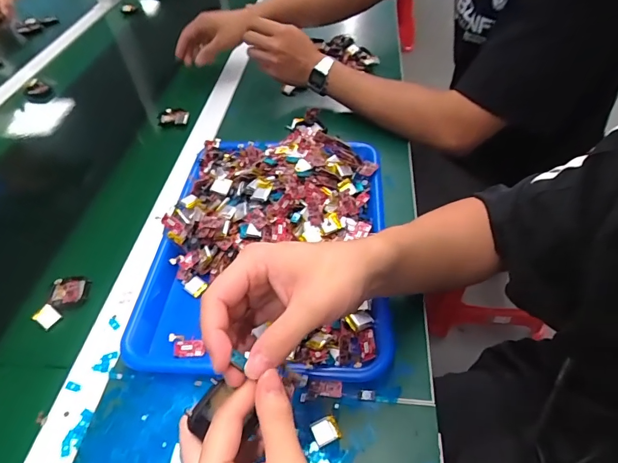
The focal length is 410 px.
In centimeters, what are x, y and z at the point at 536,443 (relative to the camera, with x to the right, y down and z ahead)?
(21.9, 20.5, 39.2)

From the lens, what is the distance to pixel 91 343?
0.407 m

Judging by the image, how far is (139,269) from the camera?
459 mm

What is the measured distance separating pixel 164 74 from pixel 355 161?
0.945m

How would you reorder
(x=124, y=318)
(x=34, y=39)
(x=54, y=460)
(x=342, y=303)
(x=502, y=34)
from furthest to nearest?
1. (x=34, y=39)
2. (x=502, y=34)
3. (x=124, y=318)
4. (x=54, y=460)
5. (x=342, y=303)

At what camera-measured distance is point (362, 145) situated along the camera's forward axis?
54.8 centimetres

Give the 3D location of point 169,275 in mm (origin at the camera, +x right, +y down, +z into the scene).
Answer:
(-151, 48, 439)

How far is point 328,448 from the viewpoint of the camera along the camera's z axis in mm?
331

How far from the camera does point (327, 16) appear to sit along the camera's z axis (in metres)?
0.795

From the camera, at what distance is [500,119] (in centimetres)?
53.8

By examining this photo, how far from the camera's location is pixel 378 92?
0.602 meters

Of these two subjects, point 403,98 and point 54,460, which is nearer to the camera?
point 54,460

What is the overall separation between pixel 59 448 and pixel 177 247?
210mm

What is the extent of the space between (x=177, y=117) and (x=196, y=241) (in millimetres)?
302

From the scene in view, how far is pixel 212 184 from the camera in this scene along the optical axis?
475 mm

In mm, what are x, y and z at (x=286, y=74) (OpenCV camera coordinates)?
(-35, -243, 627)

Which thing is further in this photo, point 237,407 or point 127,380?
point 127,380

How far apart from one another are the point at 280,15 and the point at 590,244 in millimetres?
664

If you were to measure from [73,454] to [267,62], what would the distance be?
1.780ft

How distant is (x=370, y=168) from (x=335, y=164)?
4.5 cm

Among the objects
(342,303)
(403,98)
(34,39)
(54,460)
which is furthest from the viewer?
(34,39)

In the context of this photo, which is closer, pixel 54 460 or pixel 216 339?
pixel 216 339

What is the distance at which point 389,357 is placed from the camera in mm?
363
